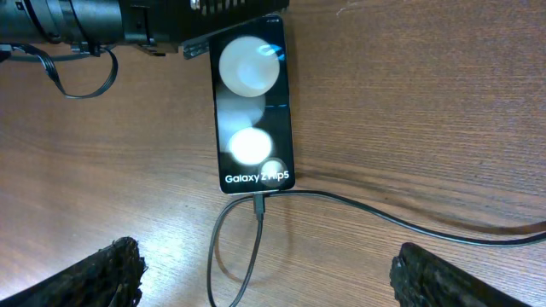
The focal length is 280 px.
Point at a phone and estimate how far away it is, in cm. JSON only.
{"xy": [251, 90], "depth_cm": 26.0}
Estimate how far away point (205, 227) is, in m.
0.322
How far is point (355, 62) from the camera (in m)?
0.236
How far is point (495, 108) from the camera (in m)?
0.193
